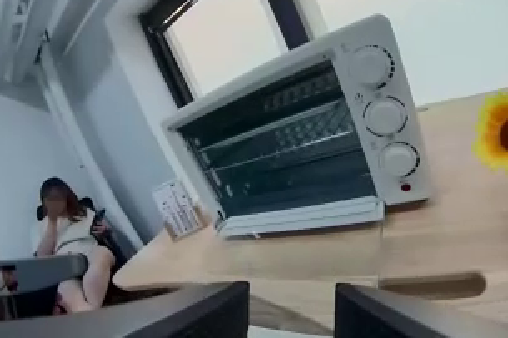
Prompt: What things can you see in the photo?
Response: I can see a toaster oven on a wooden table, a sunflower, a small white card with printing, a window, a seated person holding a phone, and the dark gripper jaws.

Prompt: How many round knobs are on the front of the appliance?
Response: There are three round knobs.

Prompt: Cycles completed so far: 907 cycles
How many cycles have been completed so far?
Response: 907 cycles have been completed so far.

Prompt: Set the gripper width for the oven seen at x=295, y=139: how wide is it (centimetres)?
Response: I'd say 25.9 centimeters.

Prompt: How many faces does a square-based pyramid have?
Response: A square-based pyramid has five faces.

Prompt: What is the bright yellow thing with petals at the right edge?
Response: A sunflower, probably artificial

